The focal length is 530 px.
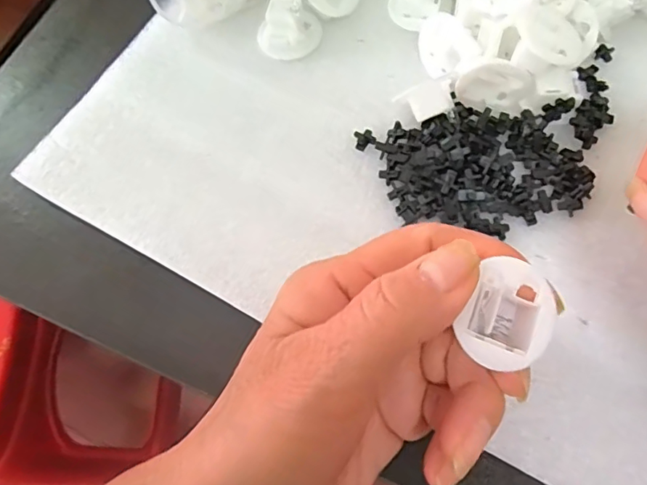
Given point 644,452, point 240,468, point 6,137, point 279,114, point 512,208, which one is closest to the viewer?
point 240,468

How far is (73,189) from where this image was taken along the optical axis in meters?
0.264

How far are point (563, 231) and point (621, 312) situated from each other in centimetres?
4.1

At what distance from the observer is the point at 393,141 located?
243mm

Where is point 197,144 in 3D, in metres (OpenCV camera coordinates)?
(-0.060, -0.047, 0.259)

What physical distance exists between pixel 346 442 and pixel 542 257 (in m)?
0.118

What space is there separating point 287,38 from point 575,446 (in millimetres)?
222

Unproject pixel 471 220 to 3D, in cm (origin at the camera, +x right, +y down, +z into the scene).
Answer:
(6.4, -1.0, 22.4)

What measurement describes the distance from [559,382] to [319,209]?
123 mm

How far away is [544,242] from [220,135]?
15.8cm

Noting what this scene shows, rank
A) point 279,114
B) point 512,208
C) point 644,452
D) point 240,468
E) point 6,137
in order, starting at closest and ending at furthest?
1. point 240,468
2. point 644,452
3. point 512,208
4. point 279,114
5. point 6,137

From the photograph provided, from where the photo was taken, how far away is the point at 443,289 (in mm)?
144

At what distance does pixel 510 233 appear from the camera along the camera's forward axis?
0.724ft

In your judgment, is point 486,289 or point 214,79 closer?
point 486,289

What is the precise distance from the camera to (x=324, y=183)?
9.56 inches

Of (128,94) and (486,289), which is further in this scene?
(128,94)

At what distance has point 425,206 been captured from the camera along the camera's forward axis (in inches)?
8.99

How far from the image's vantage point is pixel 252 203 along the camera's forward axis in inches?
9.68

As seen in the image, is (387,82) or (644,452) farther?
(387,82)

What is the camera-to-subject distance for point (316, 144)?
9.86 inches

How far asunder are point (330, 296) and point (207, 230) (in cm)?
9.9

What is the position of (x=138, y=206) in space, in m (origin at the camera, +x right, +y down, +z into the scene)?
(-0.084, -0.017, 0.253)

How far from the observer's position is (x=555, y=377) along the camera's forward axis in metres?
0.199
